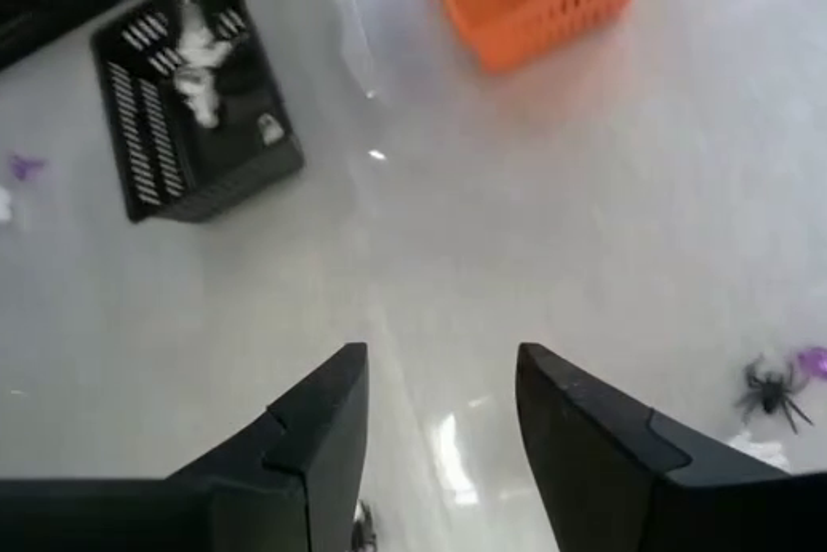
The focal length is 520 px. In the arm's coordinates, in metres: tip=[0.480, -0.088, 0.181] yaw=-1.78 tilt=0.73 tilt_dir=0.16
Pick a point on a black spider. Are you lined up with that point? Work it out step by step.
Black spider: pixel (770, 392)
Going straight down, the gripper lands at: (533, 423)
Offset right in the picture ≈ 0.109 m
Offset up in the picture ≈ 0.012 m
Picture right, in the arm's axes = (cos(yaw), sin(yaw)) = (cos(-1.78), sin(-1.78)) = (-0.208, -0.978)
Picture up, in the arm's axes = (-sin(yaw), cos(yaw)) = (0.978, -0.208)
Move = offset right · picture right + offset up · picture up = 0.109 · (-0.208, -0.978) + 0.012 · (0.978, -0.208) = (-0.011, -0.109) m
Goal = tip + move = (0.480, -0.088) + (-0.011, -0.109) = (0.469, -0.197) m
Distance to move = √((-0.011)² + (-0.109)²) = 0.110 m
Lined up (within 0.02 m)? 0.110 ≥ 0.02, so no
